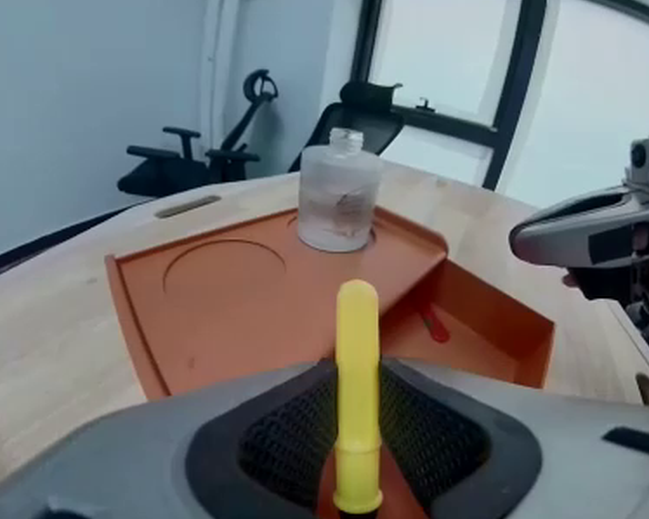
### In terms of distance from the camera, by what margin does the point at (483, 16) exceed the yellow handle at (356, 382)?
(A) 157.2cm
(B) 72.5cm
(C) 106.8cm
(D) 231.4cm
B

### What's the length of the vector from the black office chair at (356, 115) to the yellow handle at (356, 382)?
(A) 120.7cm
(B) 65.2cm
A

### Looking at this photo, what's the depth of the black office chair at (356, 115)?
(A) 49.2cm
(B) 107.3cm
B

